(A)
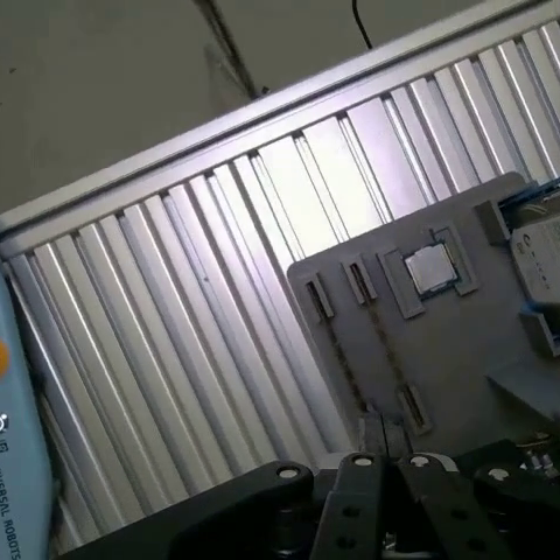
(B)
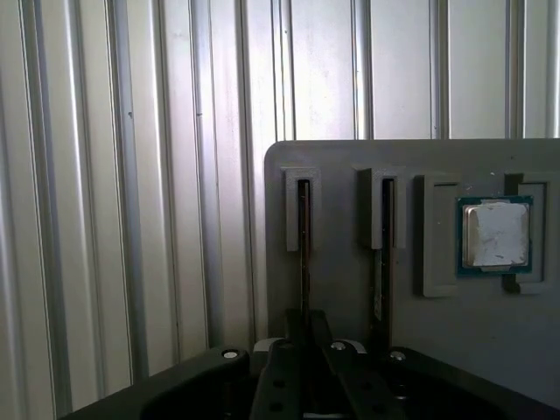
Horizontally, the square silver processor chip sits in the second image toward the right.
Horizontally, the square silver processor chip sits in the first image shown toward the right.
